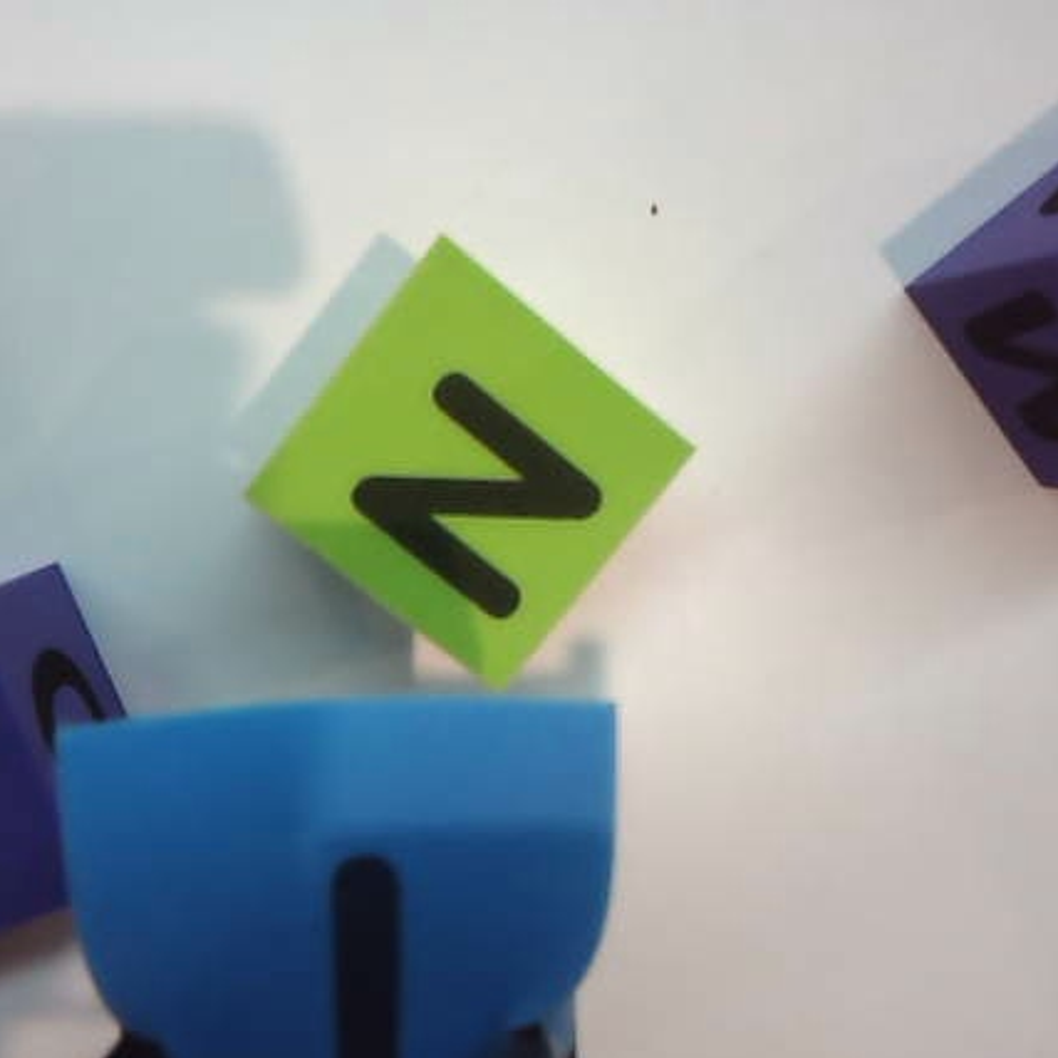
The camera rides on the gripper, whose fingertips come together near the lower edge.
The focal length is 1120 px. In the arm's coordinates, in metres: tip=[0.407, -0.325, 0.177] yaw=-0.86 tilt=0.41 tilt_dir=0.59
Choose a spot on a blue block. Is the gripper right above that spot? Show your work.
Blue block: at (333, 893)
Going straight down, the gripper lands at: (341, 1032)
Error right in the image ~ -0.001 m
Error up in the image ~ 0.011 m
Image right, in the arm's axes = (cos(yaw), sin(yaw)) = (cos(-0.86), sin(-0.86)) = (0.652, -0.758)
Image up, in the arm's axes = (-sin(yaw), cos(yaw)) = (0.758, 0.652)
Move = error right * image right + error up * image up = -0.001 * (0.652, -0.758) + 0.011 * (0.758, 0.652) = (0.008, 0.008) m
Goal = tip + move = (0.407, -0.325) + (0.008, 0.008) = (0.415, -0.317) m
Length of the move = sqrt(0.008**2 + 0.008**2) = 0.011 m
Lined up (within 0.02 m)? 0.011 < 0.02, so yes
